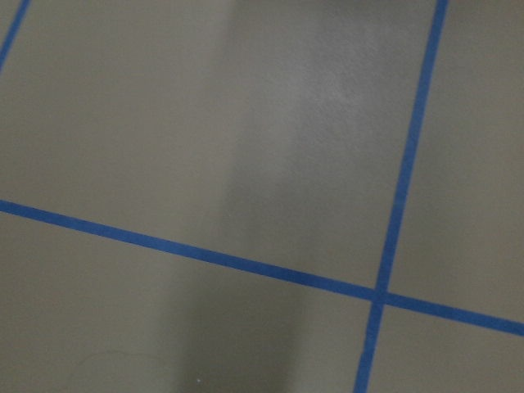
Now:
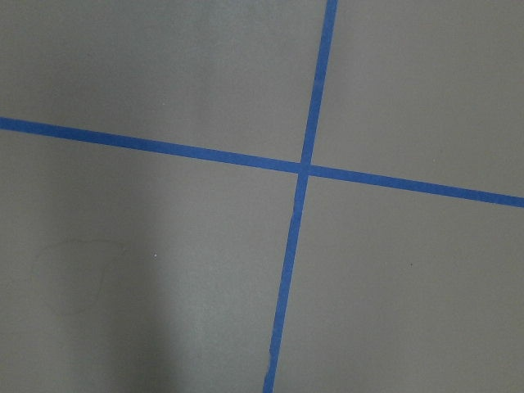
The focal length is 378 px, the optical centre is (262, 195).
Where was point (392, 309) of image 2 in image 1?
out of view
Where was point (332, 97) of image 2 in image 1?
[415, 218]
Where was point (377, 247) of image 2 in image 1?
out of view
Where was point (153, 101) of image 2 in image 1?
[221, 210]
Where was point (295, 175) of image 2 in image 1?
[369, 303]
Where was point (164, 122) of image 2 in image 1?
[230, 232]
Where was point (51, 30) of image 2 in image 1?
[139, 141]
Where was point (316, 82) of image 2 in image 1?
[396, 201]
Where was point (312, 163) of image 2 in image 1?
[388, 290]
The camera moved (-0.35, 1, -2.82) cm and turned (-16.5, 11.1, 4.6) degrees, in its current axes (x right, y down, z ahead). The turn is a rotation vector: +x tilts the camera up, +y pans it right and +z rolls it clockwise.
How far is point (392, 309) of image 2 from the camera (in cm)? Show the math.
Match in image 1: out of view, so can't triangulate
Depth ≈ 38.7 cm
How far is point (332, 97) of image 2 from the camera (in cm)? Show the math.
Match in image 1: (415, 218)
Lens distortion: small
Corrected for the turn = (415, 218) rotated by (16.5, -11.1, -4.6) degrees = (335, 100)
Disparity in x = 335 - 332 = 3 px, too small to triangulate
Depth ≈ 35.2 cm
